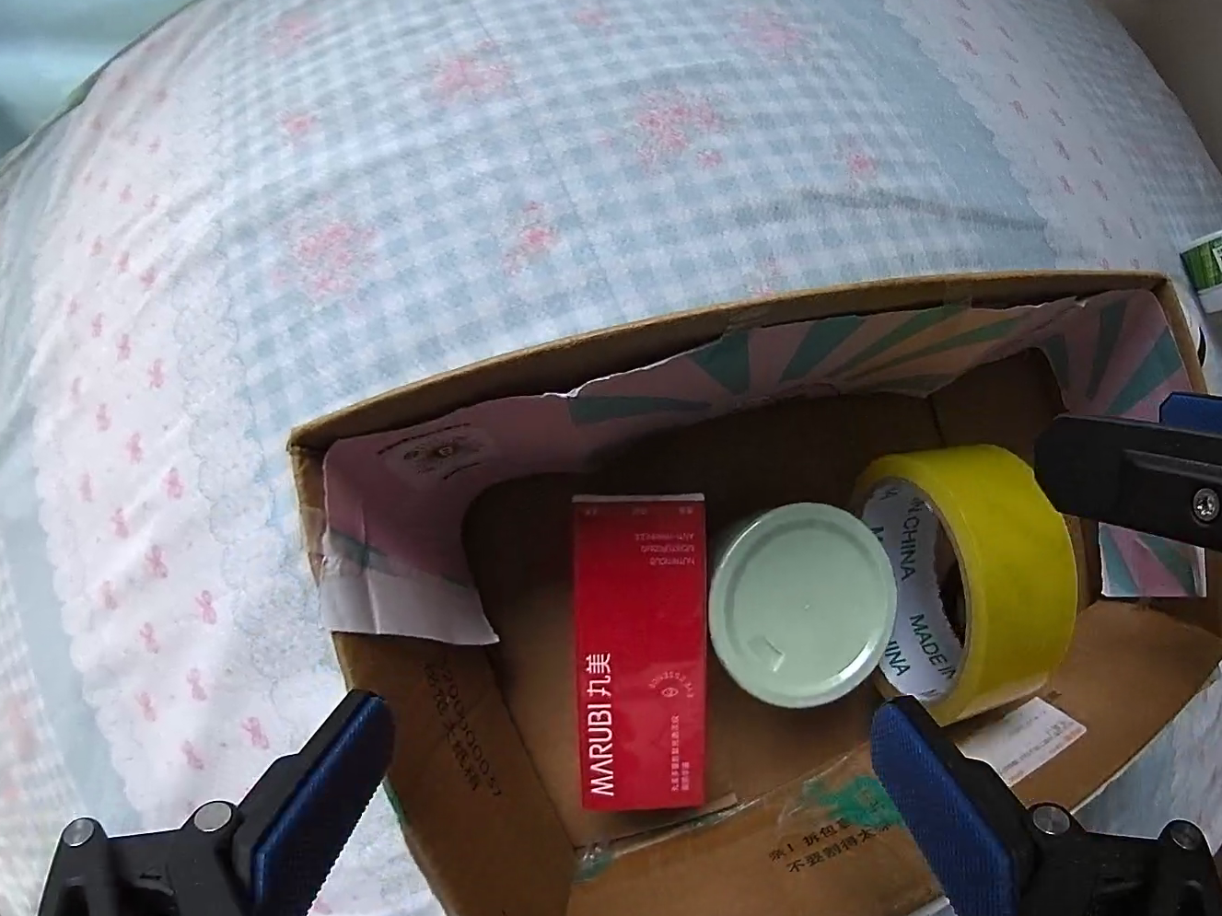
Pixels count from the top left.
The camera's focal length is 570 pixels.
Operator: In a left-right mirrored copy of this photo, which side shows the pale green lid at (800, 610), right or left?
A) left
B) right
Robot: A
Operator: If this picture were projected onto a screen, which side would the pale green lid at (800, 610) be on for the audience in front: left or right?
A) right
B) left
Robot: A
